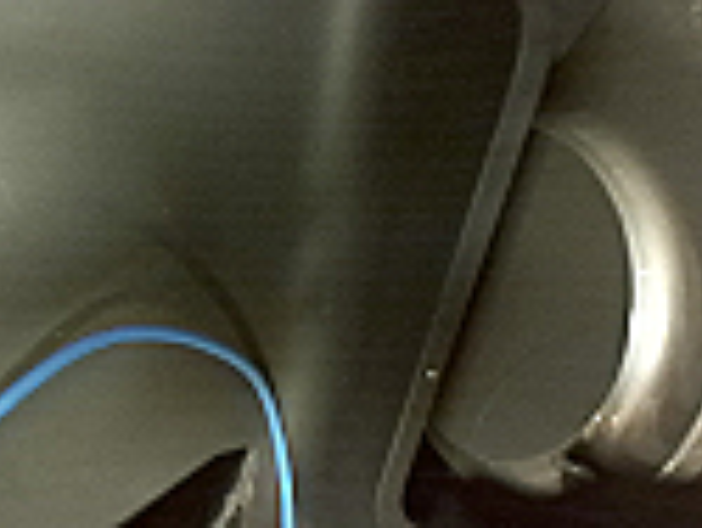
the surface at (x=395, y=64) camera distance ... 139 millimeters
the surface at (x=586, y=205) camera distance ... 121 millimeters
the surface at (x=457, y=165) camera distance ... 142 millimeters
